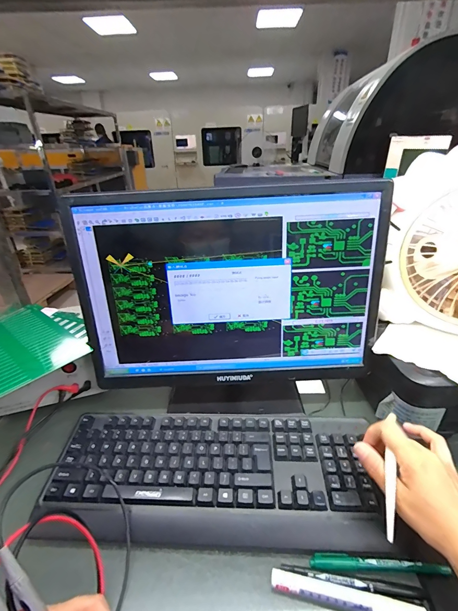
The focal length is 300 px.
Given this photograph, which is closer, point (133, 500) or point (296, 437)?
point (133, 500)

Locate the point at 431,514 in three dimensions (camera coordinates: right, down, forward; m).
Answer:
(0.184, 0.190, 0.275)

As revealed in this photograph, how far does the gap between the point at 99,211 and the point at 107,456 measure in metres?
0.33

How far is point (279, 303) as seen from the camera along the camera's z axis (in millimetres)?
442

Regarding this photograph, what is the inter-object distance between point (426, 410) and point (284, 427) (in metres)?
0.19

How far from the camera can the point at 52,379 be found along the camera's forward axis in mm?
505

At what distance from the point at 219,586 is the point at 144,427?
204 millimetres

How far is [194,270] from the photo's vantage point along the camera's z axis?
1.395 feet

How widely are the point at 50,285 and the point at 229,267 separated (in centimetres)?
262.4

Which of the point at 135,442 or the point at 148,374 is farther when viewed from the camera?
the point at 148,374

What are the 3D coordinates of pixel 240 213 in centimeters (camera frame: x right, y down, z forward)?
(1.6, -12.2, 39.9)

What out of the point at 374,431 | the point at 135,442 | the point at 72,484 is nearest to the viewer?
the point at 374,431

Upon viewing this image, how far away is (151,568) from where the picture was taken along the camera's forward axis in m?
0.32

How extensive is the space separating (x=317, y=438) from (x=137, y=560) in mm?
255

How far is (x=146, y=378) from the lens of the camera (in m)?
0.48

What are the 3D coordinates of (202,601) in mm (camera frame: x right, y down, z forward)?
(-27, 296, 302)

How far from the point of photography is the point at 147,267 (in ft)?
1.39

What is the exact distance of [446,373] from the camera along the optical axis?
404 mm

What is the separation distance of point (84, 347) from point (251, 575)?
0.36 meters

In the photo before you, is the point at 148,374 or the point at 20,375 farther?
the point at 148,374

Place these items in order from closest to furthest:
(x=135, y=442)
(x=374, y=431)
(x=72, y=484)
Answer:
(x=374, y=431) → (x=72, y=484) → (x=135, y=442)

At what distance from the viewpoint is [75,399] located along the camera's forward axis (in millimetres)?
532

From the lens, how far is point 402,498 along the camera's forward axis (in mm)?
293
